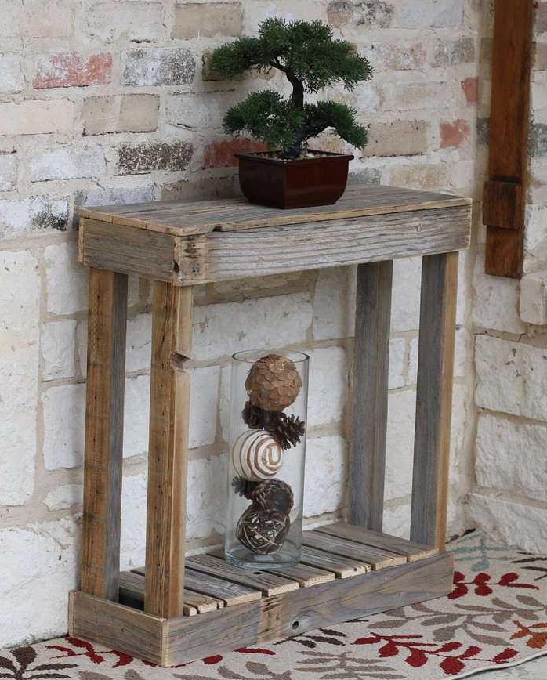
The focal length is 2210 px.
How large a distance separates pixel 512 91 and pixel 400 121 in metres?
0.37

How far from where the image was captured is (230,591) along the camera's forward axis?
491 cm

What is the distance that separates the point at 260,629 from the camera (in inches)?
195

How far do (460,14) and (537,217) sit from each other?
59 cm

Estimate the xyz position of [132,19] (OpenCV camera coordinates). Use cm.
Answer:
(-31, -71, 487)

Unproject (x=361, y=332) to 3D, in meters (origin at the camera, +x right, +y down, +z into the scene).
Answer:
(0.23, -0.02, 5.68)

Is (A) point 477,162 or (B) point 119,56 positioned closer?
(B) point 119,56

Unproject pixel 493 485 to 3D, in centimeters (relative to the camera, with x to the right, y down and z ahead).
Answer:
(63, 41, 630)

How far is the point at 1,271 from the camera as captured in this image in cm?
467

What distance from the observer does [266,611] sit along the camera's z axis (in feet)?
16.2

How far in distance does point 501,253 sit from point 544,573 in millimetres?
895

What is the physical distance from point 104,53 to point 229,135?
0.52 metres

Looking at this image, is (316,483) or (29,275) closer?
(29,275)

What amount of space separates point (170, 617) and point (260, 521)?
1.55ft

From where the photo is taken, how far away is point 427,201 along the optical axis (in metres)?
5.15

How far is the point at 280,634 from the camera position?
198 inches

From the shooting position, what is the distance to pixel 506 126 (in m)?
5.99

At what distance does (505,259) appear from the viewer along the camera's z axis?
6.08 m

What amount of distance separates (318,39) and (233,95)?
41cm

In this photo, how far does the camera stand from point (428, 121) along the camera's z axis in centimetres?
587

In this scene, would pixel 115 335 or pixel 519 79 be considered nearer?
pixel 115 335
